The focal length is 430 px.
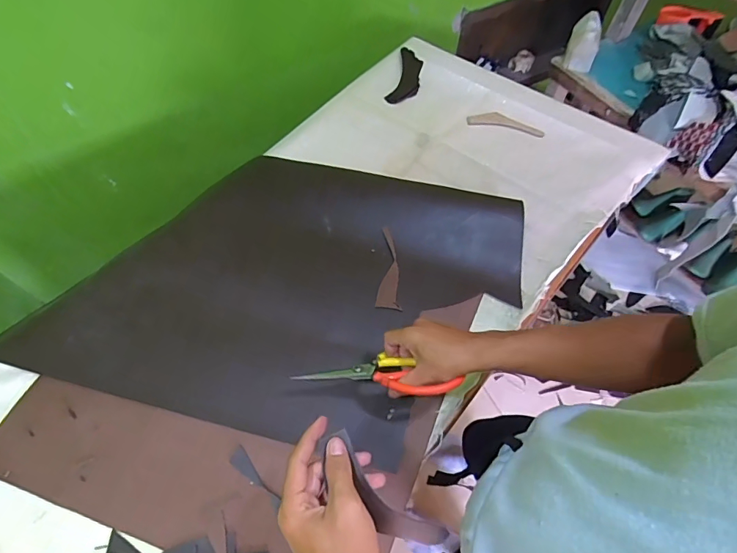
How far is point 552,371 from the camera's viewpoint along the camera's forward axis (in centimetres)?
47.1

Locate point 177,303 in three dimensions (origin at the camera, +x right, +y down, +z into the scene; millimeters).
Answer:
(-325, 46, 717)

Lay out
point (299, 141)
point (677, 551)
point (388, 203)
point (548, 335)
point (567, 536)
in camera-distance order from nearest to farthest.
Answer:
point (677, 551)
point (567, 536)
point (548, 335)
point (388, 203)
point (299, 141)

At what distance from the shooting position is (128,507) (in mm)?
540

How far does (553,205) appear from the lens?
0.806 metres

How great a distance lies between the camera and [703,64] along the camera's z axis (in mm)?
1108

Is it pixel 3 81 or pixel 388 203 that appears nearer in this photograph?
pixel 388 203

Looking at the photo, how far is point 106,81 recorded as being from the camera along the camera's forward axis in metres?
1.068

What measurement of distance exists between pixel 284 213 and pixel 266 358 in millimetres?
270

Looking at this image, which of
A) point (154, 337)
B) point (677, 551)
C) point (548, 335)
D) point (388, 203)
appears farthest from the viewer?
point (388, 203)

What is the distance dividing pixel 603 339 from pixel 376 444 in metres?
0.307

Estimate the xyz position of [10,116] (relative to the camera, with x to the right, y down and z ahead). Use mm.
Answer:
(-860, -385, 984)

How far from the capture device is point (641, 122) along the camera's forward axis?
106.2 cm

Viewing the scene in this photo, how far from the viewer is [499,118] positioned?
3.043 feet

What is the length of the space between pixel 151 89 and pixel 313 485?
1.198m

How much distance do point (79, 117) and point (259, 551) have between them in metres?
1.106

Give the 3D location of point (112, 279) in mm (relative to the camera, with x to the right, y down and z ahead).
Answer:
(-430, 6, 700)

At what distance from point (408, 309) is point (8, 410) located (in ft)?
1.985

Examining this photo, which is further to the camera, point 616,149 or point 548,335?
point 616,149

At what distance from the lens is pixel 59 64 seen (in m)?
0.973

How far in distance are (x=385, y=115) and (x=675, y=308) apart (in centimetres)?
125.1

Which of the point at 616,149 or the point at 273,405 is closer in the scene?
the point at 273,405

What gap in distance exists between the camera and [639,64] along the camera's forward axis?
1.164 meters
